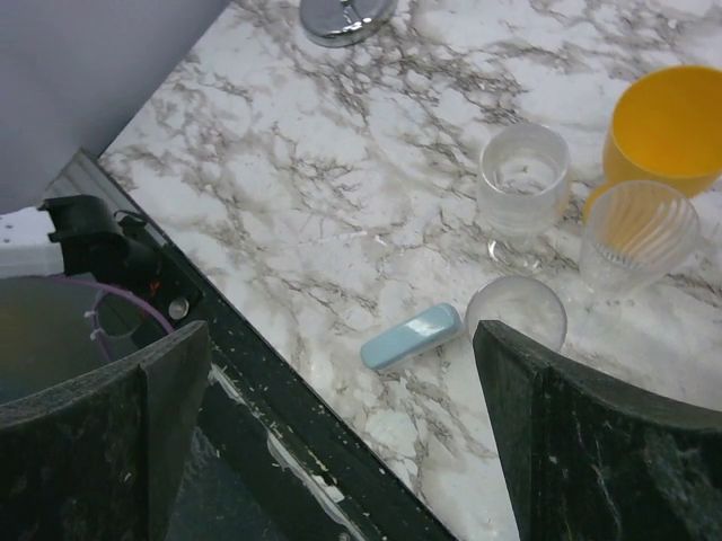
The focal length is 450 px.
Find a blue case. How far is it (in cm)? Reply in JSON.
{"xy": [437, 324], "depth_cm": 41.5}
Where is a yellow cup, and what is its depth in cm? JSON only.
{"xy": [666, 130], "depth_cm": 32.1}
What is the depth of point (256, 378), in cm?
51.6
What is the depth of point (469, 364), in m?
0.443
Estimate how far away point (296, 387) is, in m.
0.498
